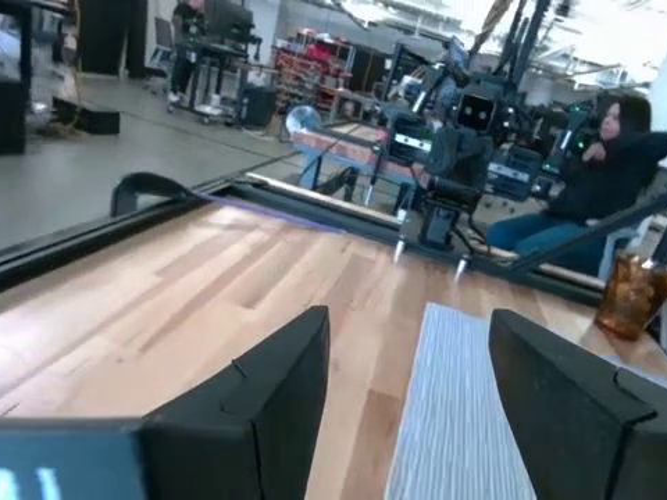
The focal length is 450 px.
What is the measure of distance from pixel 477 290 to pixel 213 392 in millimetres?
684

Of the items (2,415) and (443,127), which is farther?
(443,127)

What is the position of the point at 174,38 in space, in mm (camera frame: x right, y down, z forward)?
(-1920, -2581, 5686)

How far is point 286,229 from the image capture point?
76.5 cm

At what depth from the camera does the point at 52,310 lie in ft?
1.383

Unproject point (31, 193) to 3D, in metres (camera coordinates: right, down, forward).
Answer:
(-2.013, -0.376, 3.209)

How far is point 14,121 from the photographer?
3689 mm

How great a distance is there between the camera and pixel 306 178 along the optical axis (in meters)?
2.107

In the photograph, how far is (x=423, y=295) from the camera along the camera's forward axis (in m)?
0.636

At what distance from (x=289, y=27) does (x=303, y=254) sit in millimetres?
5309

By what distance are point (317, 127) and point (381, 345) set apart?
1888 millimetres

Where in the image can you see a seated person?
(613, 153)

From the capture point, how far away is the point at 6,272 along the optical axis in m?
0.438

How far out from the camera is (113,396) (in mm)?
344

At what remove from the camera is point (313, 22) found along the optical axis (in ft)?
16.964

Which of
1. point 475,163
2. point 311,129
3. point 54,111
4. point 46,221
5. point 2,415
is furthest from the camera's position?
point 54,111

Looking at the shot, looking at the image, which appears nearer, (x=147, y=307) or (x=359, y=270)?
(x=147, y=307)

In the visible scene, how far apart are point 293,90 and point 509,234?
4108 millimetres
